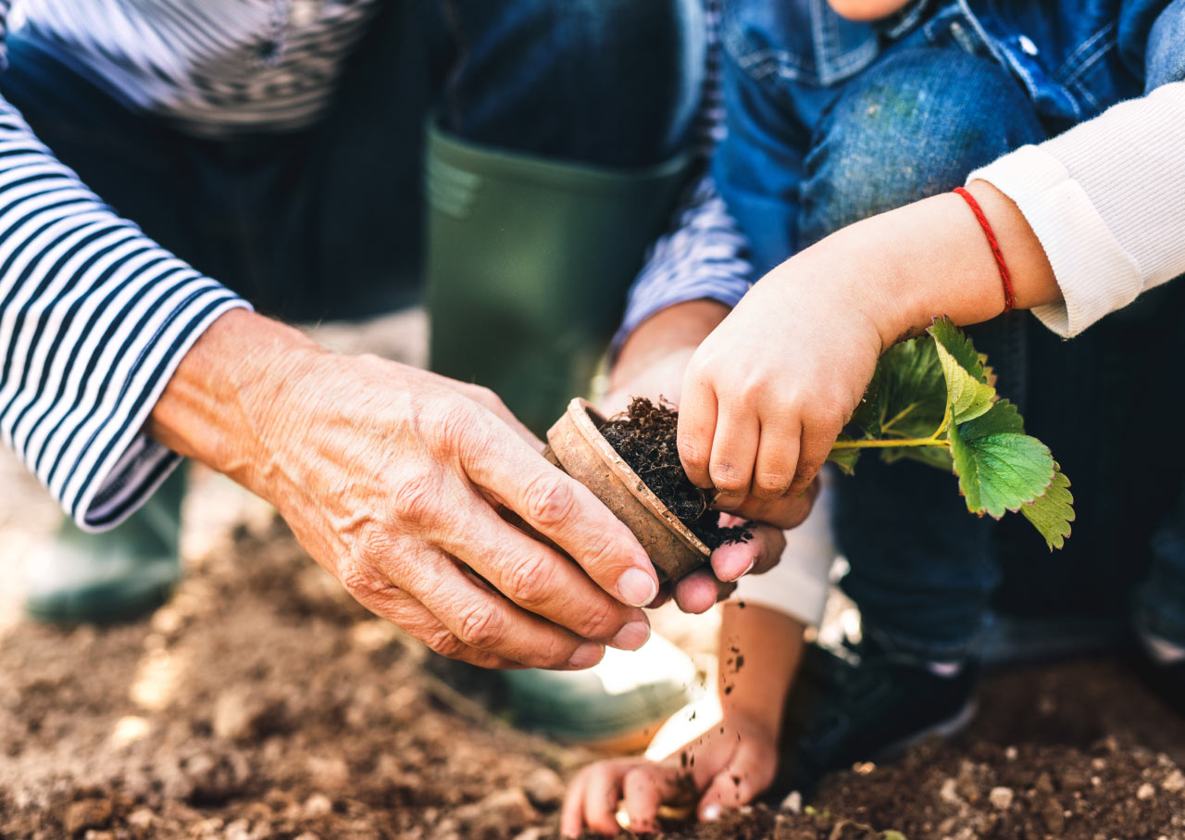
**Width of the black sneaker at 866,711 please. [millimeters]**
~57 millimetres

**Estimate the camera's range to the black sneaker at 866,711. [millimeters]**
~578 millimetres

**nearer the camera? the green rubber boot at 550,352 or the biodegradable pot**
The biodegradable pot

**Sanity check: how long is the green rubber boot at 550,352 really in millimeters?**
~347 millimetres

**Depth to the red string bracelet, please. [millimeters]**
~433 millimetres

